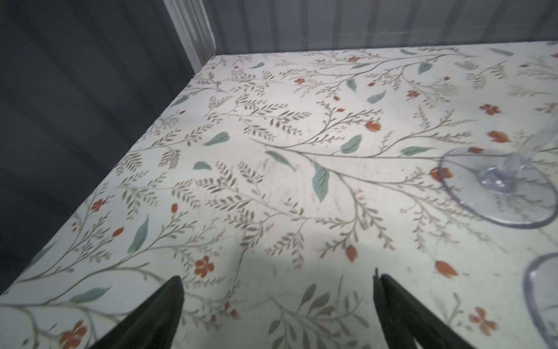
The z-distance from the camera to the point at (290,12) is 34.2 centimetres.
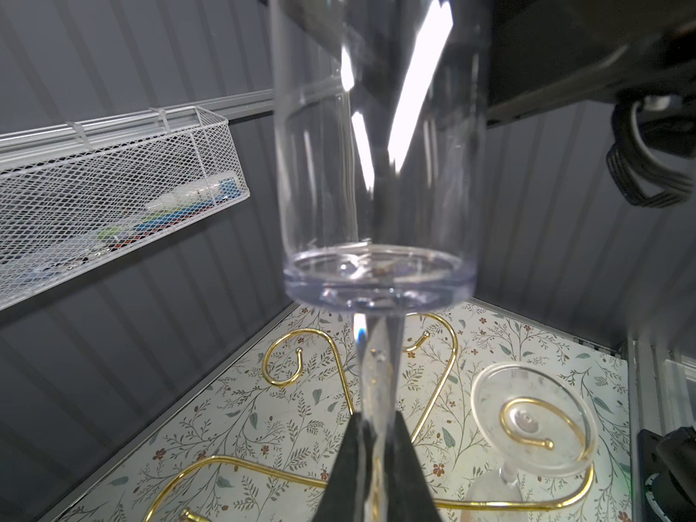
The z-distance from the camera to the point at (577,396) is 17.2 centimetres.
